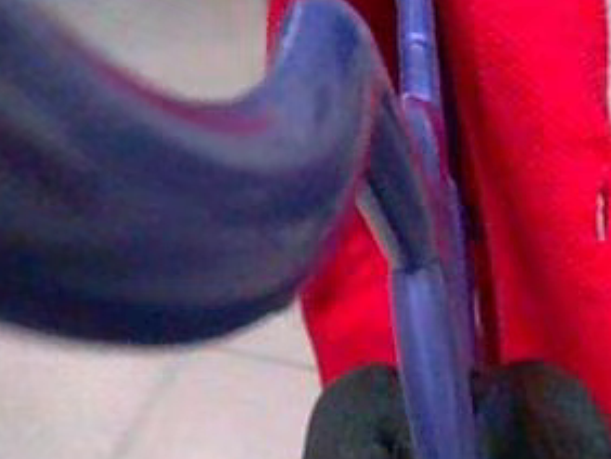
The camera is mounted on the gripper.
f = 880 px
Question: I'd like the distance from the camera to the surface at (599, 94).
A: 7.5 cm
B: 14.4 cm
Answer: B

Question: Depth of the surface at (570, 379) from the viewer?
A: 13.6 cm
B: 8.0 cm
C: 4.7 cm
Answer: B

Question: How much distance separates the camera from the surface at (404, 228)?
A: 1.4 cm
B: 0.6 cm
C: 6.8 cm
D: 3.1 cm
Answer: C

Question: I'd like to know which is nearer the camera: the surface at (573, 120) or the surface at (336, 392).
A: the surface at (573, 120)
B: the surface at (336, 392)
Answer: B

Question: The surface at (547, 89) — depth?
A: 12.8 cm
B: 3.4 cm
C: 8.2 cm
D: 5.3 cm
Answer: A

